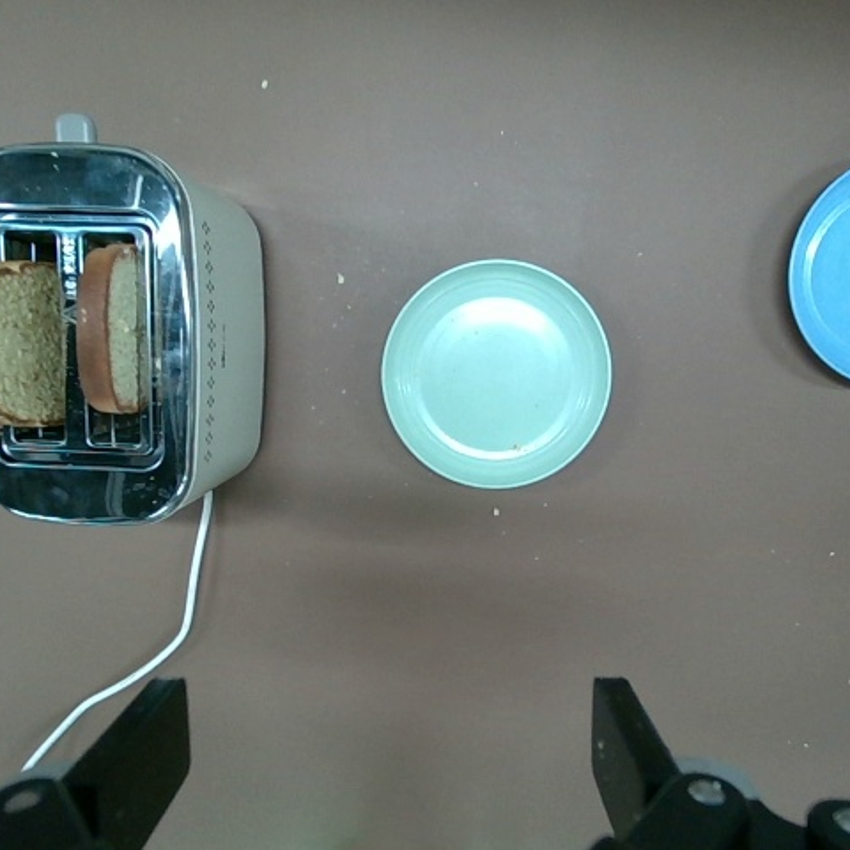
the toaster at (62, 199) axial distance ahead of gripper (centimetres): 28.2
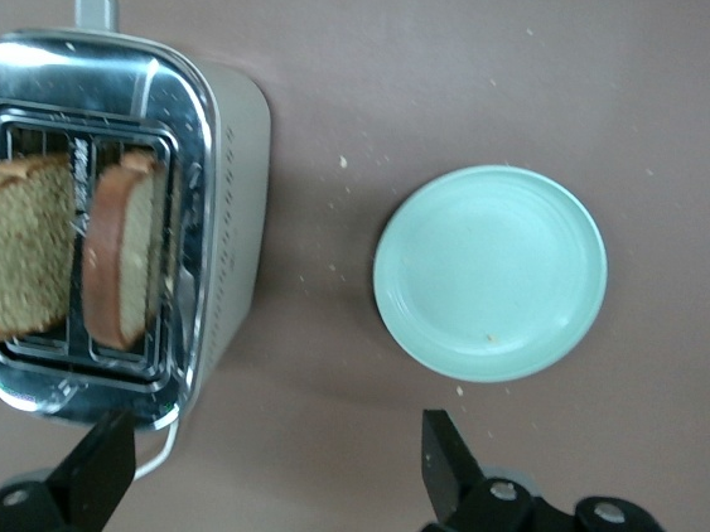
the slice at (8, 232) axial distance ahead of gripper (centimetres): 10.8
